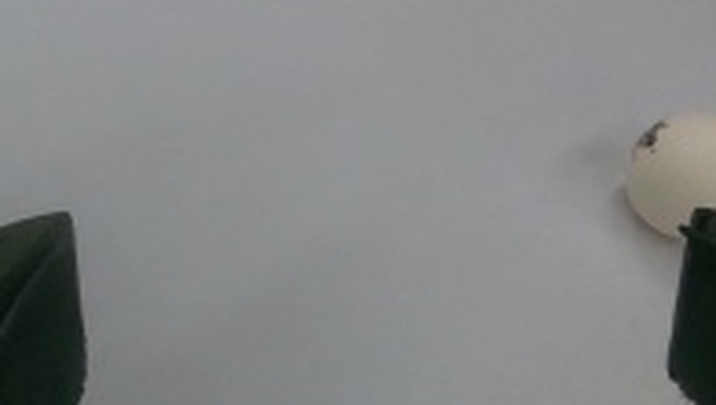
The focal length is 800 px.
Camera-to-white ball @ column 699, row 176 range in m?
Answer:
0.24 meters
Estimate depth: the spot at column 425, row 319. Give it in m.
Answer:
0.23 meters
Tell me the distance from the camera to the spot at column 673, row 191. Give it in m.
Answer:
0.24 meters
